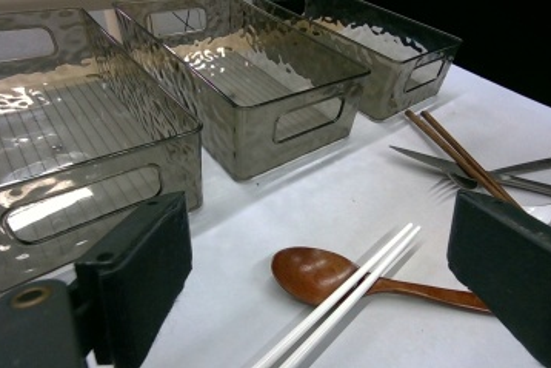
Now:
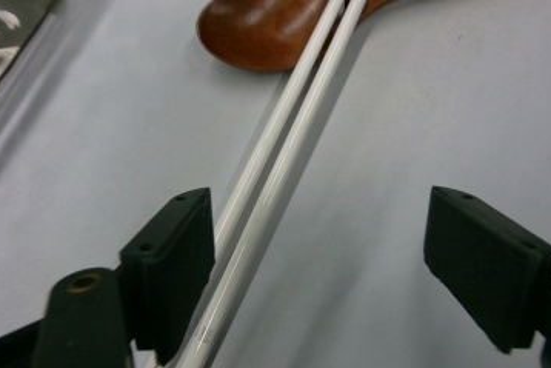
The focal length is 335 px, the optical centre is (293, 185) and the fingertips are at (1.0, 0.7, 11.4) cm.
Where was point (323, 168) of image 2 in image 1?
out of view
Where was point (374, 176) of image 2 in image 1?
out of view
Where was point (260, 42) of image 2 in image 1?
[303, 281]
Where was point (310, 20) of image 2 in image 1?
[336, 283]
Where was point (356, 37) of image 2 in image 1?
[360, 303]
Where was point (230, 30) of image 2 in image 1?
[289, 267]
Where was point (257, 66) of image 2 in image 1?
[296, 294]
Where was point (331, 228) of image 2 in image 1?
out of view
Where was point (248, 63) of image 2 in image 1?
[291, 290]
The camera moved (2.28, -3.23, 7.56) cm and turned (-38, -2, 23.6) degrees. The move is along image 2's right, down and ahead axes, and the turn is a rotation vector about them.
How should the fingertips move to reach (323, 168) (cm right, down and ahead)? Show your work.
In image 1: out of view, so can't triangulate
Depth by eye ≈ 14.0 cm
Right of the camera = (x - centre x) · depth / focal length = (323 - 293) · 14.0 / 335 = 1.3 cm
Down from the camera = (y - centre y) · depth / focal length = (168 - 185) · 14.0 / 335 = -0.7 cm
From the fingertips = (right, down, depth) - fingertips = (1.3, -0.7, 14.0) - (1.0, 0.7, 11.4) = (0.3, -1.4, 2.6) cm
Is that point where the fingertips would close? no
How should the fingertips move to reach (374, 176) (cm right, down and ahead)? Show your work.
In image 1: out of view, so can't triangulate
Depth by eye ≈ 13.7 cm
Right of the camera = (x - centre x) · depth / focal length = (374 - 293) · 13.7 / 335 = 3.3 cm
Down from the camera = (y - centre y) · depth / focal length = (176 - 185) · 13.7 / 335 = -0.4 cm
From the fingertips = (right, down, depth) - fingertips = (3.3, -0.4, 13.7) - (1.0, 0.7, 11.4) = (2.3, -1.1, 2.3) cm
Is that point where the fingertips would close? no
